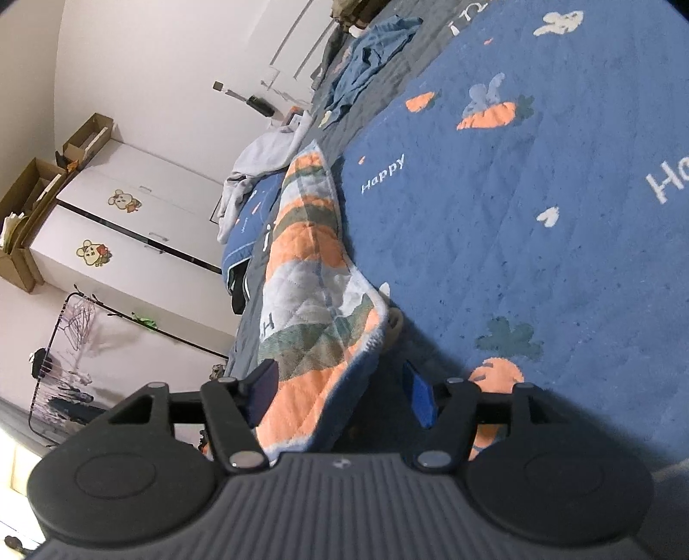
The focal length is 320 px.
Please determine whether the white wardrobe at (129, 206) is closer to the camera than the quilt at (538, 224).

No

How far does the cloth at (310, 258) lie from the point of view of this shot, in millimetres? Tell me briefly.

Maybe 261 millimeters.

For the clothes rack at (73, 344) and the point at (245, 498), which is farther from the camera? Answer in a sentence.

The clothes rack at (73, 344), it's more distant.

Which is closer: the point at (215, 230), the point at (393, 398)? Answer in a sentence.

Pretty sure it's the point at (393, 398).

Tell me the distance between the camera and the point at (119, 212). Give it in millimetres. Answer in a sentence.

It's about 1724 millimeters away.

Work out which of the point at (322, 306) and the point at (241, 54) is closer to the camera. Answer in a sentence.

The nearer one is the point at (322, 306).

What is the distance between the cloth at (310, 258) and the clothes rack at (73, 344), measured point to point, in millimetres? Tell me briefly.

roughly 2235 millimeters

